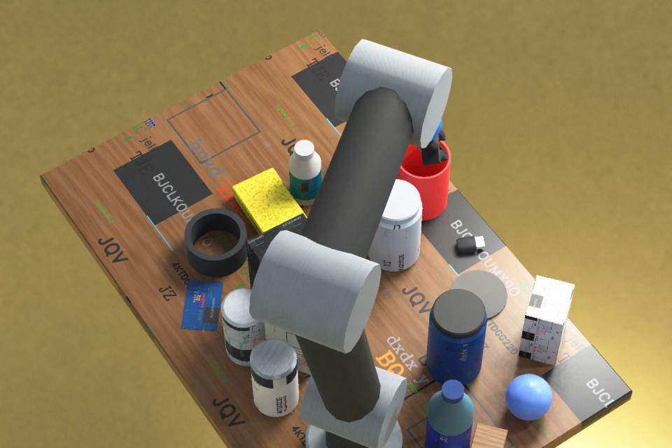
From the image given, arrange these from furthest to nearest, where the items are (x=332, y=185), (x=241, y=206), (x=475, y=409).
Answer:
(x=241, y=206) > (x=475, y=409) > (x=332, y=185)

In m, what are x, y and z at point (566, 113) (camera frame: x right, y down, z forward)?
(0.527, -0.254, 3.940)

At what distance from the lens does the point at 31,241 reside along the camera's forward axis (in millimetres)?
3758

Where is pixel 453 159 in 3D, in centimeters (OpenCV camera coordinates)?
(26.5, -14.5, 387.1)

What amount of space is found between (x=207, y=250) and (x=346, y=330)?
82.7 cm

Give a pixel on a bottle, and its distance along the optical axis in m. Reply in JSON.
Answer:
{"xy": [449, 417], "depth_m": 2.326}

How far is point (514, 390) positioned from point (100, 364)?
1.361 meters

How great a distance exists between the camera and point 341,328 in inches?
72.97

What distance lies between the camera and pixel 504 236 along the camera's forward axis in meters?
3.755

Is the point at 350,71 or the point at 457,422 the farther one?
the point at 457,422

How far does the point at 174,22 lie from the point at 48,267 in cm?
72.7

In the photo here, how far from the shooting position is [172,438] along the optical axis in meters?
3.493

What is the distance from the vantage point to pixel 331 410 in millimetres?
2264

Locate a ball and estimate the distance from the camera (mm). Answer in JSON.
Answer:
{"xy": [528, 397], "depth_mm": 2438}

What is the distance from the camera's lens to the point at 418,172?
8.885 ft

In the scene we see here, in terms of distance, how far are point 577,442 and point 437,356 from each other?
1108 millimetres

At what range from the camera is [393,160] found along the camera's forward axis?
6.617ft

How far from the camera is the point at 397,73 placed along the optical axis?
2.074m

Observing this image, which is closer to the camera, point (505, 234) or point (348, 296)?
point (348, 296)
